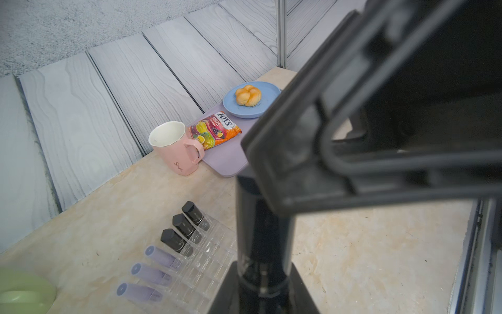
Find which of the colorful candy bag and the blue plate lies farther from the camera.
It's the blue plate.
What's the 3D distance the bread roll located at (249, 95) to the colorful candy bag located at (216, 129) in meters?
My estimate is 0.163 m.
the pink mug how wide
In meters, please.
Probably around 0.074 m.
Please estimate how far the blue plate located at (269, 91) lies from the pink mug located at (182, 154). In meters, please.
My estimate is 0.362 m.
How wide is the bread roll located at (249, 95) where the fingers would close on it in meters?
My estimate is 0.083 m.
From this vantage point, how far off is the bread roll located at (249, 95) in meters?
I'd estimate 0.562 m.
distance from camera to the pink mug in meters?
It's about 0.402 m away.
